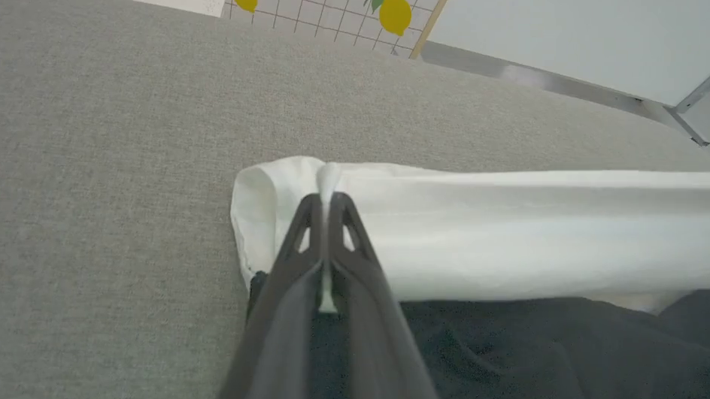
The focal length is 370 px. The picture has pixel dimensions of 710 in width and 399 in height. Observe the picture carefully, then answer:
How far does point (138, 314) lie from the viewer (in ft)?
0.51

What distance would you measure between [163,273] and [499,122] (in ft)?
1.01

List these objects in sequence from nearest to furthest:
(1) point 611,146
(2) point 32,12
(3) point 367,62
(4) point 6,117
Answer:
(4) point 6,117, (2) point 32,12, (3) point 367,62, (1) point 611,146

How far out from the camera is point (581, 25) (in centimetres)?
108.2

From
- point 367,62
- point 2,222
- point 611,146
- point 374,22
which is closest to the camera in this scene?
point 2,222

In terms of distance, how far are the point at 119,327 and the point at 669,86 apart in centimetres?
169.4

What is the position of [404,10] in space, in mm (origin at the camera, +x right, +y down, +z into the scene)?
(105, -408, 793)

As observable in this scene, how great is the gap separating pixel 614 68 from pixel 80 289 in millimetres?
1495

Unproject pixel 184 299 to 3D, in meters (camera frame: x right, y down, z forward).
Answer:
(-0.078, 0.046, 0.164)

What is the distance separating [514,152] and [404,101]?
0.10m

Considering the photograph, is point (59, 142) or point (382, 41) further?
point (382, 41)

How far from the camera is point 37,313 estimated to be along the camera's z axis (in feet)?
0.46

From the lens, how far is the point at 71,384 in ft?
0.44

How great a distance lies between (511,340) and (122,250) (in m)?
0.20

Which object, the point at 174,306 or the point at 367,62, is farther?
the point at 367,62

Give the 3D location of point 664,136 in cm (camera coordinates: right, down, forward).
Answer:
(40.2, -8.3, 51.6)

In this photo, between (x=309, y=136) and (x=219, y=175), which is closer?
(x=219, y=175)

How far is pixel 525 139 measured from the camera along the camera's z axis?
0.35 m

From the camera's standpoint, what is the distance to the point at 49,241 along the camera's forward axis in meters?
0.16

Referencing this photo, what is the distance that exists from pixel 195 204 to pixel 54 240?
6.6cm

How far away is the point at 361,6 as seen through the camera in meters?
0.78

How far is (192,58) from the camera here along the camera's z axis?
26.3 centimetres

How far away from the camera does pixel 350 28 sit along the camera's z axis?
81.1 centimetres
